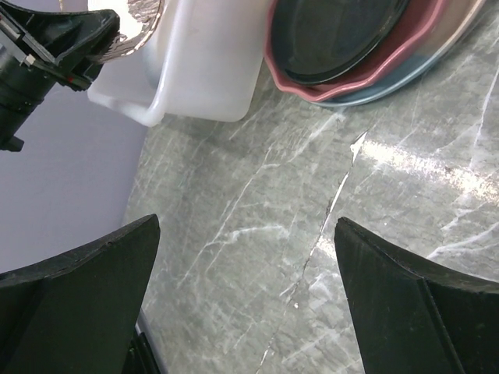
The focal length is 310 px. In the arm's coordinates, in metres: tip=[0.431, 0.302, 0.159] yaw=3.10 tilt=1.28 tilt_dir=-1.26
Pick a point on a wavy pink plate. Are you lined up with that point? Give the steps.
Wavy pink plate: pixel (422, 15)
Where the gripper would land if lowered straight down: (388, 238)
Gap right in the image ≈ 0.057 m
Gap up in the image ≈ 0.149 m
Image right, in the arm's axes = (cos(yaw), sin(yaw)) = (cos(3.10), sin(3.10)) = (-0.999, 0.042)
Image up, in the arm's axes = (-sin(yaw), cos(yaw)) = (-0.042, -0.999)
Move = gap right × image right + gap up × image up = 0.057 × (-0.999, 0.042) + 0.149 × (-0.042, -0.999) = (-0.063, -0.146) m
Target = tip + move = (0.431, 0.302) + (-0.063, -0.146) = (0.368, 0.156) m
Distance to move = √((-0.063)² + (-0.146)²) = 0.159 m
Lined up (within 0.02 m)? 0.159 ≥ 0.02, so no
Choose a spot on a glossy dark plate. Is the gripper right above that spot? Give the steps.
Glossy dark plate: pixel (321, 38)
Where the gripper would land if lowered straight down: (388, 238)
Gap right in the image ≈ -0.029 m
Gap up in the image ≈ 0.183 m
Image right, in the arm's axes = (cos(yaw), sin(yaw)) = (cos(3.10), sin(3.10)) = (-0.999, 0.042)
Image up, in the arm's axes = (-sin(yaw), cos(yaw)) = (-0.042, -0.999)
Move = gap right × image right + gap up × image up = -0.029 × (-0.999, 0.042) + 0.183 × (-0.042, -0.999) = (0.021, -0.184) m
Target = tip + move = (0.431, 0.302) + (0.021, -0.184) = (0.452, 0.118) m
Distance to move = √(0.021² + (-0.184)²) = 0.185 m
Lined up (within 0.02 m)? 0.185 ≥ 0.02, so no
